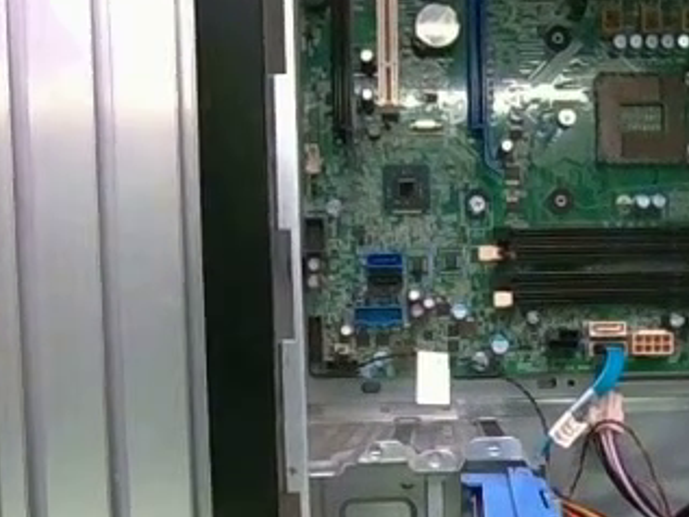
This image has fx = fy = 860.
- the spot at pixel column 618, row 411 observed depth: 38.5 centimeters
- distance from camera to the spot at pixel column 335, row 452: 28.6 centimeters
- the spot at pixel column 596, row 389 camera range: 34.1 centimeters
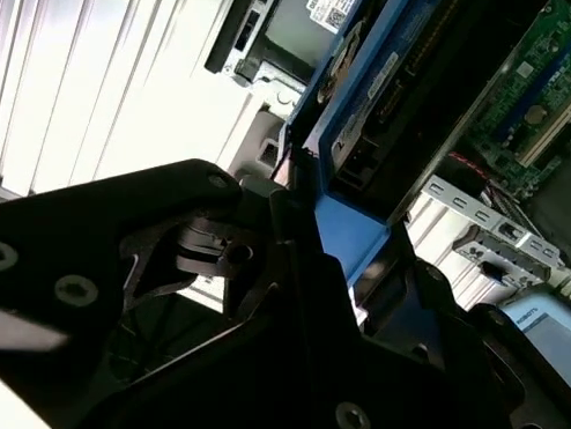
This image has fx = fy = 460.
- the spot at pixel column 504, row 302 observed depth: 57.1 centimeters
- distance from camera to the spot at pixel column 526, row 207: 49.7 centimeters
- the spot at pixel column 90, row 135 camera range: 52.3 centimeters
